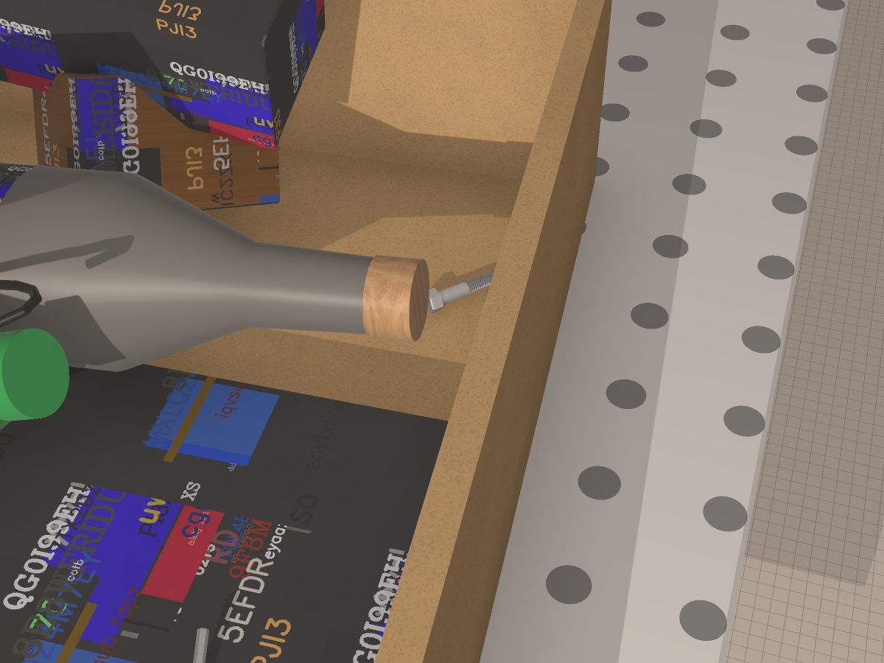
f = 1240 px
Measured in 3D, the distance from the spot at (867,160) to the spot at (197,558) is 1499 millimeters.
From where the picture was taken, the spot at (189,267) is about 445 millimeters away.
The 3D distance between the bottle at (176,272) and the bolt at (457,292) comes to 147 millimeters.
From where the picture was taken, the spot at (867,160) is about 1733 millimeters away.
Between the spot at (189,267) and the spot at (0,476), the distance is 107 millimeters.
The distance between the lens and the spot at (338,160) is 630 millimeters.
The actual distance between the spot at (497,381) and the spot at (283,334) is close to 200 millimeters.
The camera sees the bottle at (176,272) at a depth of 444 millimeters.
